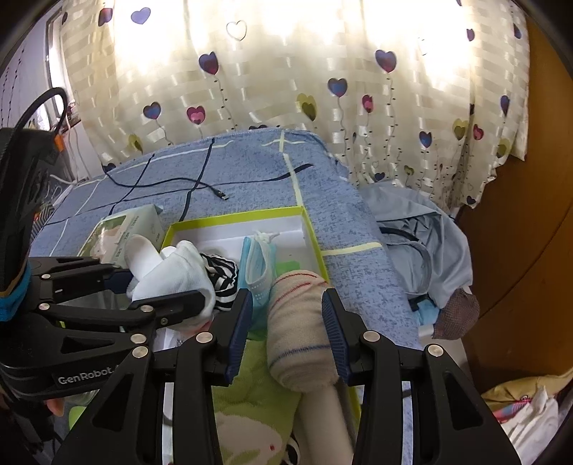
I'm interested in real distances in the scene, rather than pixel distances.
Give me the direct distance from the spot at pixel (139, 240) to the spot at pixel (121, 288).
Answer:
Approximately 4.0 cm.
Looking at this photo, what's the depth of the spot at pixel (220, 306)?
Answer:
Approximately 16.2 cm.
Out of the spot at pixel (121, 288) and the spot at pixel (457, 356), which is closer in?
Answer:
The spot at pixel (121, 288).
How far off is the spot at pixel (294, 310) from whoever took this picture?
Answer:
Approximately 12.3 cm.
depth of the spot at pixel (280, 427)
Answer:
Approximately 9.0 cm.
